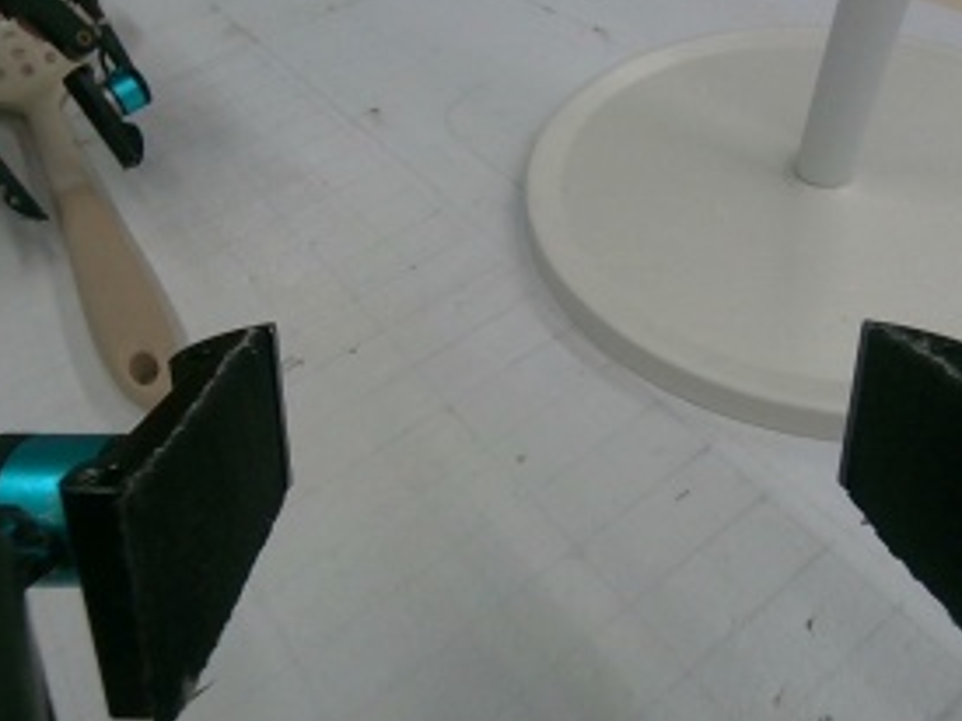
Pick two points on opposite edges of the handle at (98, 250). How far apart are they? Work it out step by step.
Physical size ~ 2.3 cm
Endpoints: (71, 262), (132, 236)
Apparent size = sqrt((132 - 71)**2 + (262 - 236)**2) = 66 px
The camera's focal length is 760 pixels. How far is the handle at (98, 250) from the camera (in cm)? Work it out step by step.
Distance from the camera = focal length * physical size / apparent size = 760 * 2.3 / 66 = 26.5 cm
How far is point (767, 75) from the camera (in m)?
0.306
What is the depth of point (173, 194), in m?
0.313
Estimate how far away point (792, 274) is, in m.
0.232
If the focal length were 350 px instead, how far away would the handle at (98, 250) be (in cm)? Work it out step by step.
Distance from the camera = focal length * physical size / apparent size = 350 * 2.3 / 66 = 12.2 cm
